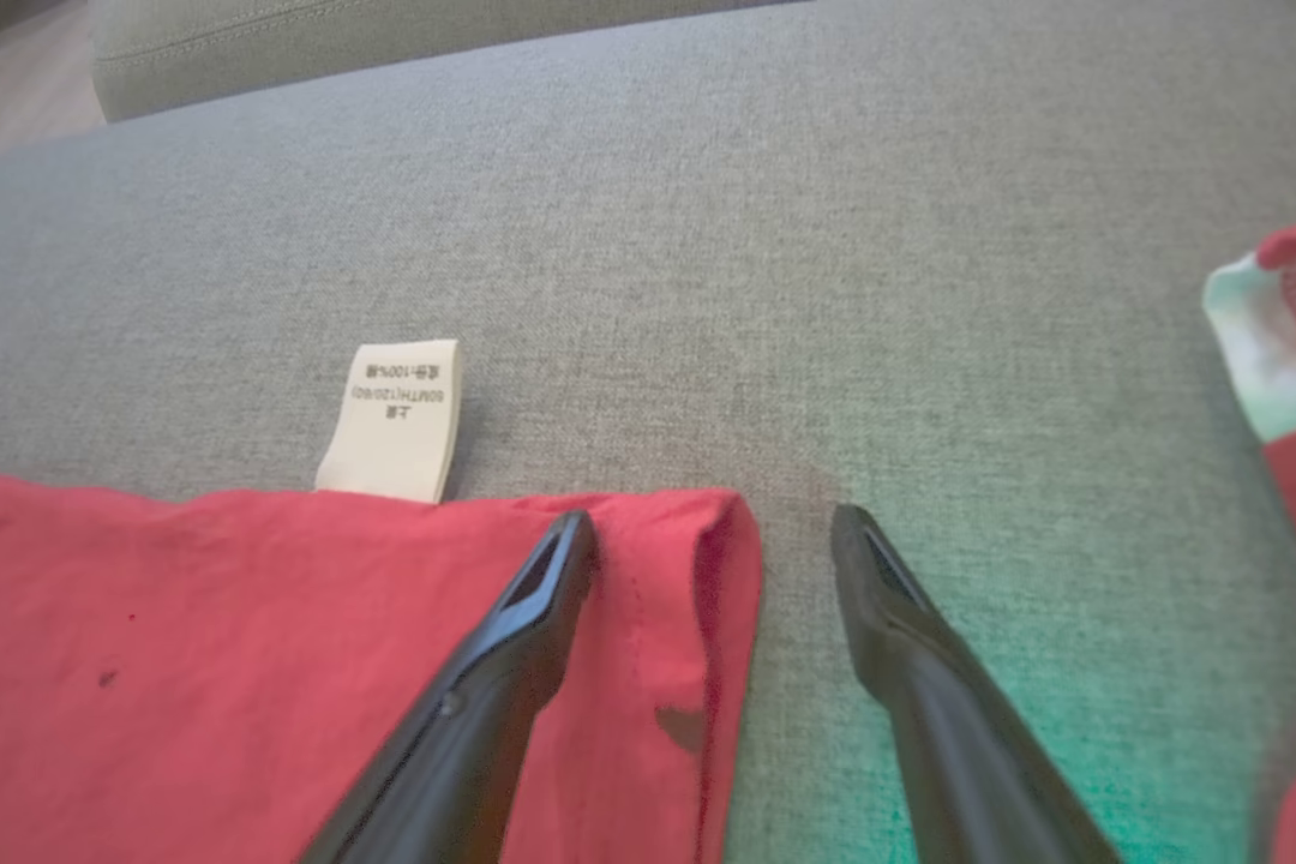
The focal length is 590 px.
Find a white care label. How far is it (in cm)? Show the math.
Location: (395, 420)
Edges: (381, 494), (399, 344)
Size in the image = sqrt((399 - 381)^2 + (494 - 344)^2) = 151 px
Physical size ≈ 3.1 cm
Distance = focal length * physical size / size in the image = 590 * 3.1 / 151 = 12.1 cm
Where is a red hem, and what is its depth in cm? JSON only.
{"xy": [303, 504], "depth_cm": 11.4}
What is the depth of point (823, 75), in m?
0.162
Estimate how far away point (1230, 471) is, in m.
0.096
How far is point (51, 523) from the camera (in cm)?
12.0
